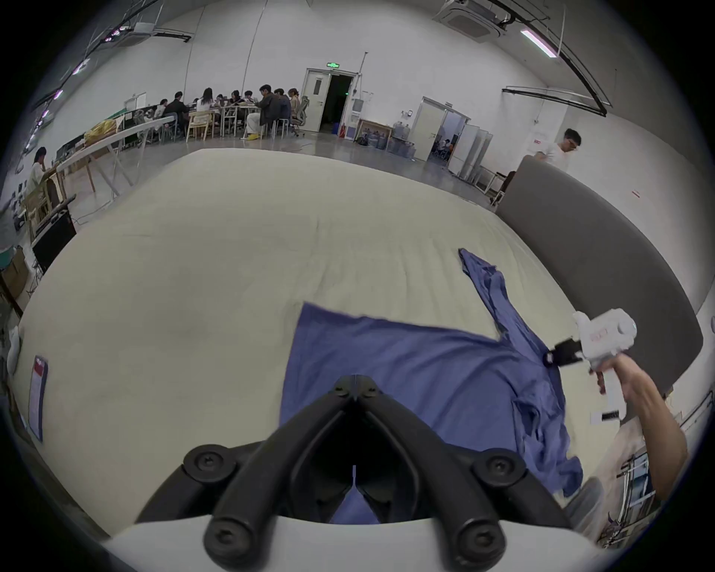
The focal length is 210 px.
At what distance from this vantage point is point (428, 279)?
1.477ft

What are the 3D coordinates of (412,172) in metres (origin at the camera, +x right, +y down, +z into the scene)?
(1.201, -2.529, 4.127)

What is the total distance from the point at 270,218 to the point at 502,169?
8801mm

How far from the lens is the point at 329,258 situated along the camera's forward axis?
0.414m

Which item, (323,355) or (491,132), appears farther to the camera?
(491,132)

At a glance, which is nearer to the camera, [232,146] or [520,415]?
[520,415]

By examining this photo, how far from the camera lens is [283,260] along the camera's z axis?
379 mm

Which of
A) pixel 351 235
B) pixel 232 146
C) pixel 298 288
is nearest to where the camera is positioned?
pixel 298 288

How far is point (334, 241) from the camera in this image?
458 millimetres

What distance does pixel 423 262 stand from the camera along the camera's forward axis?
1.603 ft

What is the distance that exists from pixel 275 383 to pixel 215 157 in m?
1.110

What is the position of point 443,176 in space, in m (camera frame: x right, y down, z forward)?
(2.381, -3.059, 5.028)

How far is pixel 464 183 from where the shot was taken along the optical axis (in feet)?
17.900

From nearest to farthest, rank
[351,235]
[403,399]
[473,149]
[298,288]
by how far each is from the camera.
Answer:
[403,399]
[298,288]
[351,235]
[473,149]

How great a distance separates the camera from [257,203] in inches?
19.93

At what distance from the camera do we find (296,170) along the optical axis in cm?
76.6

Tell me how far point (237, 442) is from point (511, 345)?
495mm

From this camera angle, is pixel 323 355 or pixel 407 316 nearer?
pixel 323 355

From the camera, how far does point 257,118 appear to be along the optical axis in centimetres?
299.5

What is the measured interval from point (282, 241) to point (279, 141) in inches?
179.45

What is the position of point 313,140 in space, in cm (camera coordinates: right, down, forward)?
(-106.8, -357.8, 430.3)

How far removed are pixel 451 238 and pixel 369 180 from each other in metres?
0.460

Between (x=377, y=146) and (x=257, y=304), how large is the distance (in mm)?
6420
